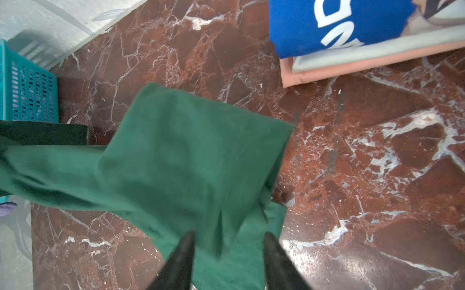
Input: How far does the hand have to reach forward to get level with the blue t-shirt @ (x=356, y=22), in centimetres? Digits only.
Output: 11
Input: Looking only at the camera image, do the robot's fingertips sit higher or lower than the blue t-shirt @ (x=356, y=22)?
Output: lower
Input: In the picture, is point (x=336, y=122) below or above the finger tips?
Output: above
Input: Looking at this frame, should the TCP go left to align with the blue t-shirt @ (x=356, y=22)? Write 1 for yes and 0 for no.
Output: 0
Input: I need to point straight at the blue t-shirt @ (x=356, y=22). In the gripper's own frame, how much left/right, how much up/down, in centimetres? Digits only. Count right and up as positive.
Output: [12, 11]
